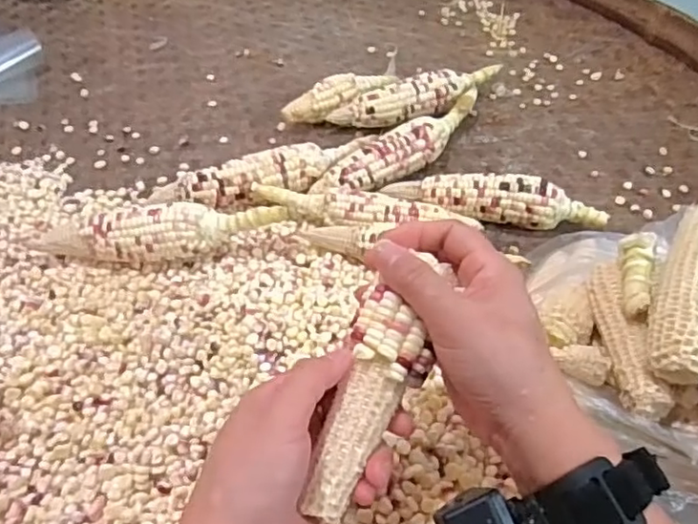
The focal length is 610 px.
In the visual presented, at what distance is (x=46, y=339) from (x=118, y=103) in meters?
0.400

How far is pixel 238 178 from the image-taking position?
61.5cm

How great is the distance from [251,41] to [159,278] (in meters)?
0.470

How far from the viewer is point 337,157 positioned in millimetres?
662

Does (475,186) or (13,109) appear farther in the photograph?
(13,109)

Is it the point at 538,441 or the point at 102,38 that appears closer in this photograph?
the point at 538,441

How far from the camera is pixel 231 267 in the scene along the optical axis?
58.4 centimetres

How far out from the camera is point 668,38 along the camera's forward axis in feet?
2.578

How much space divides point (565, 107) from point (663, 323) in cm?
49.7

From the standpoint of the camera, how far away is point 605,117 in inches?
30.10

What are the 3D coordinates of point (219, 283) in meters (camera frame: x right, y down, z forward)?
(-0.116, 0.020, 0.566)

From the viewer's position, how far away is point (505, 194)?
0.597 meters

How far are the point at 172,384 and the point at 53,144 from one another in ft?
1.384

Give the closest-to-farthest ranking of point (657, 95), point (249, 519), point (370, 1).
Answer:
point (249, 519), point (657, 95), point (370, 1)

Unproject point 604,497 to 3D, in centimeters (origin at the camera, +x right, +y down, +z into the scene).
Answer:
(11.3, 10.5, 26.1)

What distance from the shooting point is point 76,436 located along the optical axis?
0.470 m

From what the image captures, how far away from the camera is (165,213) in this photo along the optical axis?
564 mm

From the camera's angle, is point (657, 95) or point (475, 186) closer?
point (475, 186)

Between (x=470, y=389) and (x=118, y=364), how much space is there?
328 millimetres

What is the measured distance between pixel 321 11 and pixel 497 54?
0.291m

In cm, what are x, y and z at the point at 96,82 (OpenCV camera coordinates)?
(-34.1, -24.4, 87.4)

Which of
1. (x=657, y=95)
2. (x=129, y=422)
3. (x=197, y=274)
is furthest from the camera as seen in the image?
(x=657, y=95)

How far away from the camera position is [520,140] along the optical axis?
73.0cm
